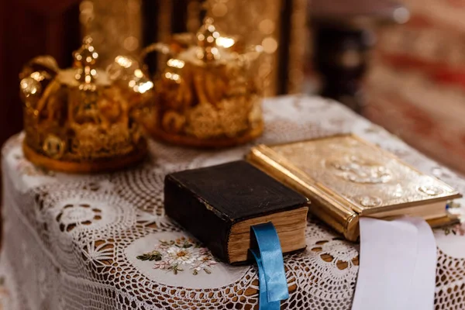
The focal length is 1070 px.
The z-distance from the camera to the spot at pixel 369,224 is 135.5 cm.
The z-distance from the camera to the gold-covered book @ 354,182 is 143.8 cm.
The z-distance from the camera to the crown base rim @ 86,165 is 152.0 cm.
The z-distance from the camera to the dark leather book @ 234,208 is 130.2 cm.
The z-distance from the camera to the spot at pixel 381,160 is 151.7 cm.
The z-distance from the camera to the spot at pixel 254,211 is 129.7 cm.
